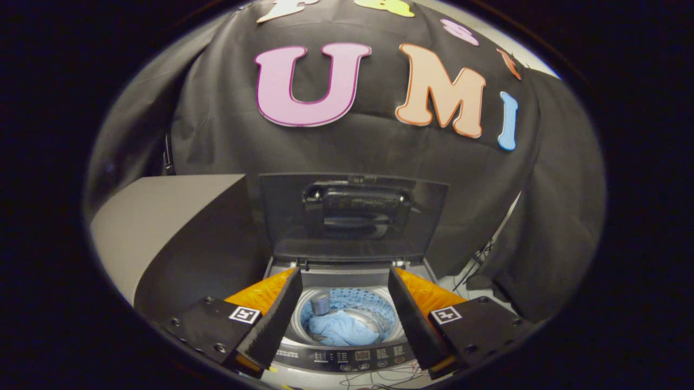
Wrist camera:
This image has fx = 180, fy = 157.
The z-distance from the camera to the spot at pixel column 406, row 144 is 0.443 m.
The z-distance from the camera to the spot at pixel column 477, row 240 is 0.694 m.
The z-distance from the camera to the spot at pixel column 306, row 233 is 0.346 m.
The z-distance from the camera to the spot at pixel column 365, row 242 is 0.370 m.
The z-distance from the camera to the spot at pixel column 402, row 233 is 0.362 m.
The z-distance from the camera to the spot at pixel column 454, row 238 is 0.659 m.
